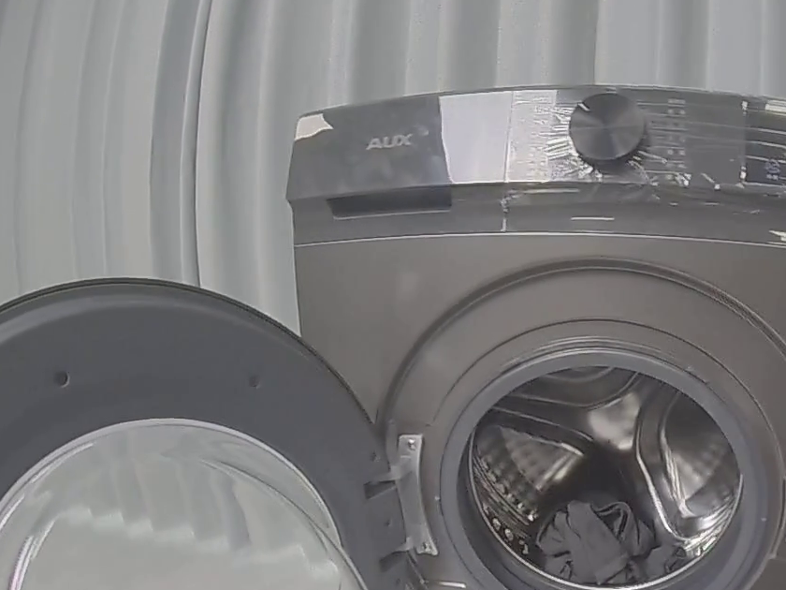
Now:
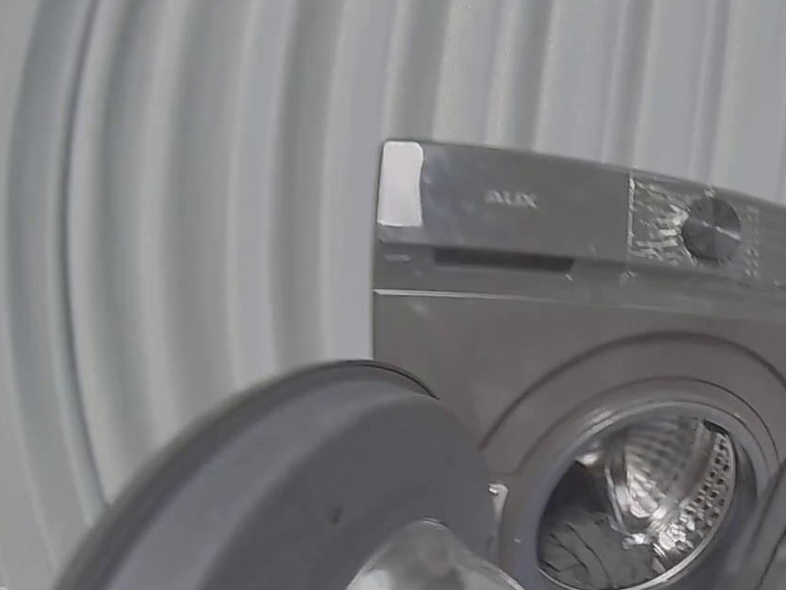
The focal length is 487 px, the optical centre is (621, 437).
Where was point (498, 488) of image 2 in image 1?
[413, 438]
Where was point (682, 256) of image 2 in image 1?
[573, 165]
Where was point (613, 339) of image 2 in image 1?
[505, 273]
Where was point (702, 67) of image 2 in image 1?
[764, 14]
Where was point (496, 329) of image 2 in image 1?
[388, 271]
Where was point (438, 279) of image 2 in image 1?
[337, 229]
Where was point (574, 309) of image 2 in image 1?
[460, 243]
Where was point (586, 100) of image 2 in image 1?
[638, 69]
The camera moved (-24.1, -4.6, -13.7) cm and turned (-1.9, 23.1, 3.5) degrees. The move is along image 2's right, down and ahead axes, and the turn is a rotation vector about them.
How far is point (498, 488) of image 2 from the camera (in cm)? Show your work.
Match in image 1: (413, 438)
Lens distortion: too large to triangulate
Estimated depth ~ 47.2 cm
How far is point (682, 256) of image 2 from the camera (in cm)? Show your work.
Match in image 1: (573, 165)
Lens distortion: too large to triangulate
Estimated depth ~ 43.6 cm
